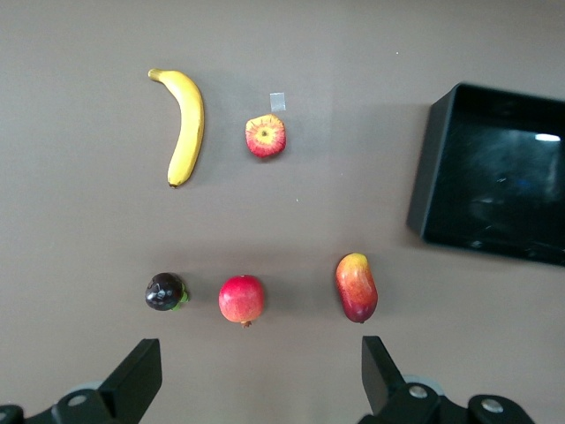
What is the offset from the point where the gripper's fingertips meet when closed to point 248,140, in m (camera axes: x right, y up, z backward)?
(-0.046, 0.178, -0.359)

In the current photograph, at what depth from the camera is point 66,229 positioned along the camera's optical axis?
0.59 metres

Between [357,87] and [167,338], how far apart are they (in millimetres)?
558

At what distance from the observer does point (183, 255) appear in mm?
604

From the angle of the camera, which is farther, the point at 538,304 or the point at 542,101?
the point at 538,304

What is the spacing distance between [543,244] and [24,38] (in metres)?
0.95

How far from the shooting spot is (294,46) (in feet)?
1.84

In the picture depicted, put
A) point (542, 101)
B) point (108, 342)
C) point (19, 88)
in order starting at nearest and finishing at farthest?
1. point (542, 101)
2. point (19, 88)
3. point (108, 342)

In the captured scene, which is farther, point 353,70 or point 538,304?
point 538,304

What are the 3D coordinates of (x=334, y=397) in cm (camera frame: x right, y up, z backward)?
(9.4, -34.7, -65.1)

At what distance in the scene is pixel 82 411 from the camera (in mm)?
98

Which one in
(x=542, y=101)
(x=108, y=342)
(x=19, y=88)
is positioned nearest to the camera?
(x=542, y=101)

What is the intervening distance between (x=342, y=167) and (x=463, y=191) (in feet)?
0.72

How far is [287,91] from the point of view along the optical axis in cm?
57.1

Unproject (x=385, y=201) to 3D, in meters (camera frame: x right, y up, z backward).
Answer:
(0.176, 0.025, -0.601)

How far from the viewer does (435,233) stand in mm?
610

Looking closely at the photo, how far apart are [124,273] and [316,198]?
366 millimetres

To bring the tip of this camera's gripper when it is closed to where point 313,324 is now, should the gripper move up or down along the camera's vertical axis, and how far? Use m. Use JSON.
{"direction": "down", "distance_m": 0.138}

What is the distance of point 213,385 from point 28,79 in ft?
2.03

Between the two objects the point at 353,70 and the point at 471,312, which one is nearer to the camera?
the point at 353,70

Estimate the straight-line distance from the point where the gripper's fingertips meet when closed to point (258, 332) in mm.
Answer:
489

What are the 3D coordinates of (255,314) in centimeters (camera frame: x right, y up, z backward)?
(-4.9, -16.2, -56.4)

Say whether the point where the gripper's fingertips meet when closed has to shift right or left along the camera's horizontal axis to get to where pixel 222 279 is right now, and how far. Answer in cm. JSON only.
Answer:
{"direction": "left", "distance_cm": 10.3}

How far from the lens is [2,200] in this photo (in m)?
0.58

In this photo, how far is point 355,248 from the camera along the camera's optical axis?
0.61 meters

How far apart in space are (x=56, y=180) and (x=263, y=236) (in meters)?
0.37

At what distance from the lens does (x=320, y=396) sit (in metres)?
0.65
